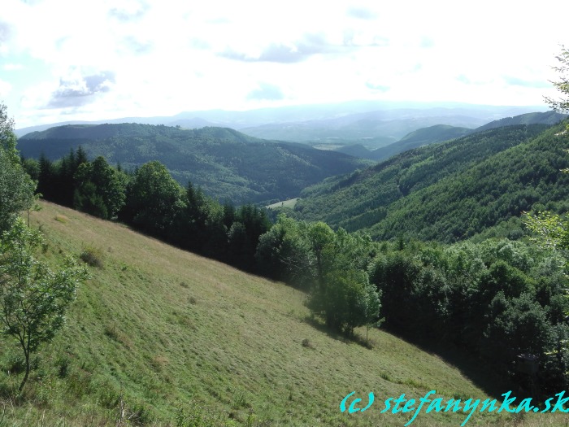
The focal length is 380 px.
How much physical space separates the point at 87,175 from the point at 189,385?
52708 millimetres

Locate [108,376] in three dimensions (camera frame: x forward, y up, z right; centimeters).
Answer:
(1495, -641, -690)

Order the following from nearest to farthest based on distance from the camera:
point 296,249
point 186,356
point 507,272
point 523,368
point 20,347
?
point 20,347, point 186,356, point 523,368, point 507,272, point 296,249

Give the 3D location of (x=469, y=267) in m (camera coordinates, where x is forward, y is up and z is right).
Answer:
(55.75, -7.97, 27.05)

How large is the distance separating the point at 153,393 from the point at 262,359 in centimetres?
950

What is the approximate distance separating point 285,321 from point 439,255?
37.3 metres

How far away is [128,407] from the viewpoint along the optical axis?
11.9 m

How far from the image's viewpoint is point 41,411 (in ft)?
33.7

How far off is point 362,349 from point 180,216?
40.8 meters

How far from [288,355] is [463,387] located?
1796 cm

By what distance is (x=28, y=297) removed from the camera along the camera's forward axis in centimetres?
1120

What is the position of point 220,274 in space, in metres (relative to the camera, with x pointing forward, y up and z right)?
(46.03, -7.36, -7.71)

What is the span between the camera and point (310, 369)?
24.1 m

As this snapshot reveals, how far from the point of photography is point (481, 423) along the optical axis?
19.6 m

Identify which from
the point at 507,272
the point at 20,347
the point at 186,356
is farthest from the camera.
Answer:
the point at 507,272

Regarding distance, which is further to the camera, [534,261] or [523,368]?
[534,261]

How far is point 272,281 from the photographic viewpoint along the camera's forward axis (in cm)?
5550

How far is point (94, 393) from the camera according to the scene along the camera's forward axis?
13047 mm

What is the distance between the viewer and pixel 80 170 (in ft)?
200

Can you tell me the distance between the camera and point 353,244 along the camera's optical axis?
224 feet

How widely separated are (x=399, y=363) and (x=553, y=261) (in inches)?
1142

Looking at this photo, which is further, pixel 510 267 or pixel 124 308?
pixel 510 267

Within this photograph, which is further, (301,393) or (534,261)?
(534,261)
